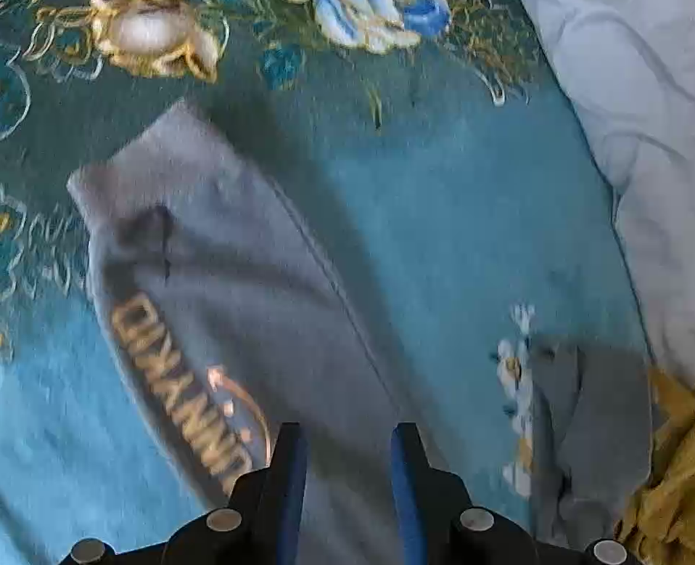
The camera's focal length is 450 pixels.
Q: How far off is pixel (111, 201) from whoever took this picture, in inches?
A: 9.9
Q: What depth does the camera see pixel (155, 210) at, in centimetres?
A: 26.5
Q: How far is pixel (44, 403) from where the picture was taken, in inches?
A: 8.6
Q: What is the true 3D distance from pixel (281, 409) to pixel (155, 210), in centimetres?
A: 15.3
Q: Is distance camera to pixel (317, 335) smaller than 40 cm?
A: Yes
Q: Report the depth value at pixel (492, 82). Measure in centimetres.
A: 40.7
